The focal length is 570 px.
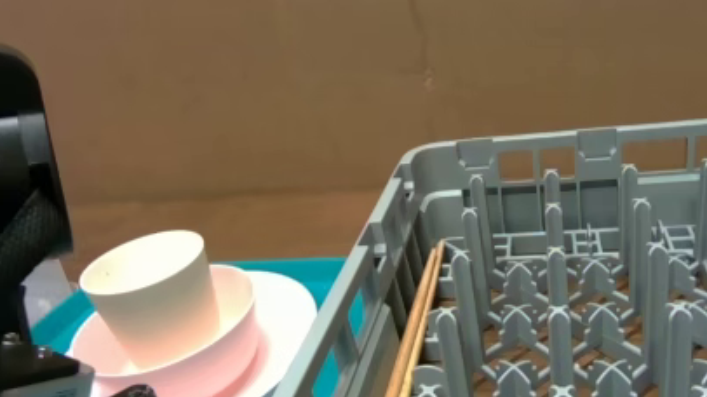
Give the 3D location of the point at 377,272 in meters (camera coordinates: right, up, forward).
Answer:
(0.015, -0.045, 0.341)

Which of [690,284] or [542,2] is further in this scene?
[542,2]

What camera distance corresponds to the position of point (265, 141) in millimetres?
686

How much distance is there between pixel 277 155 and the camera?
689 mm

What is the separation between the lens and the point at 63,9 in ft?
2.288

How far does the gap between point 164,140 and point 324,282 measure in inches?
13.85

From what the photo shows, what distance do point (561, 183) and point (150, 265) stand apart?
0.303 meters

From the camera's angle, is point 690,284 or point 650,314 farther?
point 690,284

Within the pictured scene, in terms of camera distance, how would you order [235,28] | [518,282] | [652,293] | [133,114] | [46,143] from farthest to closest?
[133,114]
[235,28]
[518,282]
[652,293]
[46,143]

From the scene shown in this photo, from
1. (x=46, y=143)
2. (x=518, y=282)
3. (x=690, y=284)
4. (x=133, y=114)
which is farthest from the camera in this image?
(x=133, y=114)

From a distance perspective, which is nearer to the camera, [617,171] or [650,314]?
[650,314]

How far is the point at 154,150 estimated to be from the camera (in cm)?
74.7

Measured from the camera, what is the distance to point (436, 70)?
22.87 inches

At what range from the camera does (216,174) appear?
730 millimetres

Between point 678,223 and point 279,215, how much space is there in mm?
412

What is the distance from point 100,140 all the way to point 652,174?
0.658m

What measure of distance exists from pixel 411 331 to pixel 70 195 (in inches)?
24.84

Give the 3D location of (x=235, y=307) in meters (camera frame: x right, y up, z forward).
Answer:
(-0.076, -0.073, 0.388)

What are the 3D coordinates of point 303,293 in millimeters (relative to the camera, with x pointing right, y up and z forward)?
(-36, -72, 434)

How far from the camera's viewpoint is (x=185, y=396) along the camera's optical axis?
35.6 centimetres

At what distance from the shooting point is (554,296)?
0.370 metres

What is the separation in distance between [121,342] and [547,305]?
11.08 inches

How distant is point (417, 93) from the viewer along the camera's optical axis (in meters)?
0.599
